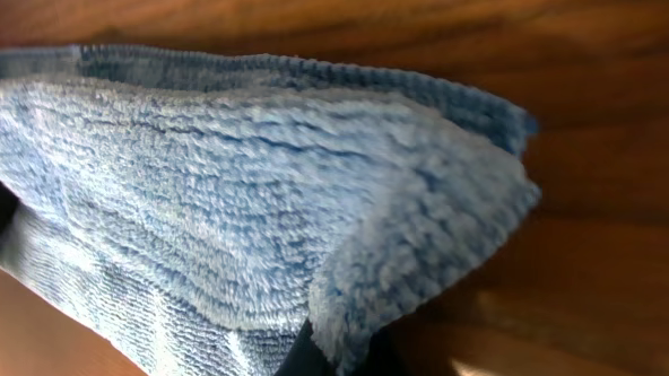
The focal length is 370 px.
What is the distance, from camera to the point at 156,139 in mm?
107

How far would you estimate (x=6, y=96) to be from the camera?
0.455 feet

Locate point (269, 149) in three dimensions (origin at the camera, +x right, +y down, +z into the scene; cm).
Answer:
(-1.6, -0.9, 8.9)

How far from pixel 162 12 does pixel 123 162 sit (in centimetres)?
4.8

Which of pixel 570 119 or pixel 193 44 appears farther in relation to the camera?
pixel 193 44

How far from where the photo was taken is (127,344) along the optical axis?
14.5 cm

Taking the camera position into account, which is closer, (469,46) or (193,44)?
(469,46)

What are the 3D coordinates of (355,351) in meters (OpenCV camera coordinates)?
(0.004, 0.030, 0.067)

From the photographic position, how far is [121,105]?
0.11 metres

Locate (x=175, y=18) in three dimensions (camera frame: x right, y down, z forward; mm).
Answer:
(-48, -52, 112)

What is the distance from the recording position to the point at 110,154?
0.390 feet

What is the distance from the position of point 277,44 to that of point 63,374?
283 millimetres

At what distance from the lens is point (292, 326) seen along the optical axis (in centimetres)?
9.9

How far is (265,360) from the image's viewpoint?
0.348ft

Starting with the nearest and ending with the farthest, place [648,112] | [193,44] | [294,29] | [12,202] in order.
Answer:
[648,112] < [294,29] < [193,44] < [12,202]

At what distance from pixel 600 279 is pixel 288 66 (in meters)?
0.08

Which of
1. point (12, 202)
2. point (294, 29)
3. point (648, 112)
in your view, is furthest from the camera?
point (12, 202)

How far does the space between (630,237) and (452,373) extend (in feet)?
0.16

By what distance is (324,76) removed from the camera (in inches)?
3.40

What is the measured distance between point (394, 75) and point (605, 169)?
4.3cm

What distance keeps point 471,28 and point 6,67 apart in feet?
0.68

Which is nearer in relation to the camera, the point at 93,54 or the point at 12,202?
the point at 93,54

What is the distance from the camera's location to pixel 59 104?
4.89 inches
